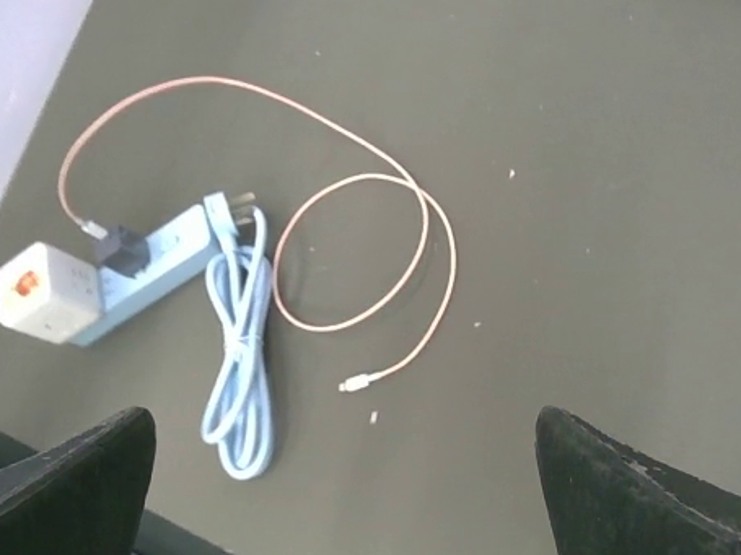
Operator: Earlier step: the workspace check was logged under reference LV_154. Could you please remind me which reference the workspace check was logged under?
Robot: The workspace check was logged under reference LV_154.
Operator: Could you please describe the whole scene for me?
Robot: A light blue power strip lies on a dark grey-green surface with a white cube-shaped adapter at one end and a black plug in it. A thin orange-pink cable loops out from the black plug, and a bundled light blue cord lies next to the strip. Two dark gripper fingers show at the bottom corners, and a few small pale specks are scattered on the surface.
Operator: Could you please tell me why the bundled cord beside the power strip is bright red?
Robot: It's light blue, not red.
Operator: Moving forward 700 millimeters along where it's aimed, does the hand stay short of the dark plug near (119, 246)?
Robot: no
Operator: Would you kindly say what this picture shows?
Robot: It shows a power strip with its bundled cord and a looped charging cable on a dark surface, seen between two dark gripper fingers.
Operator: Relative to the gripper, how far over to the left or right is the dark plug near (119, 246)? Give it in mm.
Robot: left 185
